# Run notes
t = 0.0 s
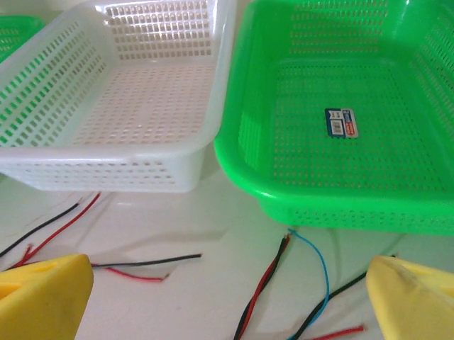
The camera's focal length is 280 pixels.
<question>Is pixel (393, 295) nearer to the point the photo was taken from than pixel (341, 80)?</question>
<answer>Yes.</answer>
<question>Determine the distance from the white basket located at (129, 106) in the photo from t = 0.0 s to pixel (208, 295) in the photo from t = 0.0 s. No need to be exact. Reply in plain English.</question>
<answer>Roughly 0.30 metres in a straight line.</answer>
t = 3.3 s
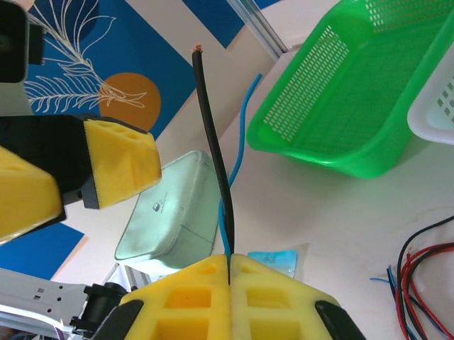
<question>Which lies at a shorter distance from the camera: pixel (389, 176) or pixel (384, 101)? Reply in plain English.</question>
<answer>Pixel (389, 176), it seems.</answer>
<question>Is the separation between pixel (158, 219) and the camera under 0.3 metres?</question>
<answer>No.</answer>
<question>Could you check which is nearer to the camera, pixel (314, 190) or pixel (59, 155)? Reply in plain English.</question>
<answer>Pixel (59, 155) sits closer.</answer>
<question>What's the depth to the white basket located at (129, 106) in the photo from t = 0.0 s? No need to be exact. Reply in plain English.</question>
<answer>The white basket located at (129, 106) in the photo from t = 0.0 s sits about 0.41 metres away.</answer>
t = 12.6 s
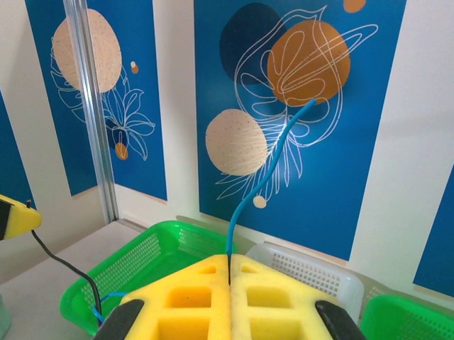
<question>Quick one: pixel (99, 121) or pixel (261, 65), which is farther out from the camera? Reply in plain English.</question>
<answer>It's pixel (99, 121).</answer>
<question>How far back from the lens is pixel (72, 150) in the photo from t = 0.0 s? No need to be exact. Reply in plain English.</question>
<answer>Looks like 0.21 metres.</answer>
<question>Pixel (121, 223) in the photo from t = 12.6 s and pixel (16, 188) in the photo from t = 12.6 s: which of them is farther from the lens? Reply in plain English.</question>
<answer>Looks like pixel (121, 223) in the photo from t = 12.6 s.</answer>
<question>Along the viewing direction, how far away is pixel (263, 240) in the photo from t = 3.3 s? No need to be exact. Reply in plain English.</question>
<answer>Roughly 0.46 metres.</answer>
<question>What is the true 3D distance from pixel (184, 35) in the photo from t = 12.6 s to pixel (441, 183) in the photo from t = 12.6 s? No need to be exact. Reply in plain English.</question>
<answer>About 0.61 metres, straight-line.</answer>
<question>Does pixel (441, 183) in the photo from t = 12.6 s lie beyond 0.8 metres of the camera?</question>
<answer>No.</answer>
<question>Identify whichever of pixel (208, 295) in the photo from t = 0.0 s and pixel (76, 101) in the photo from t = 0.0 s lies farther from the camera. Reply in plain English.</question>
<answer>Pixel (76, 101) in the photo from t = 0.0 s is farther.</answer>
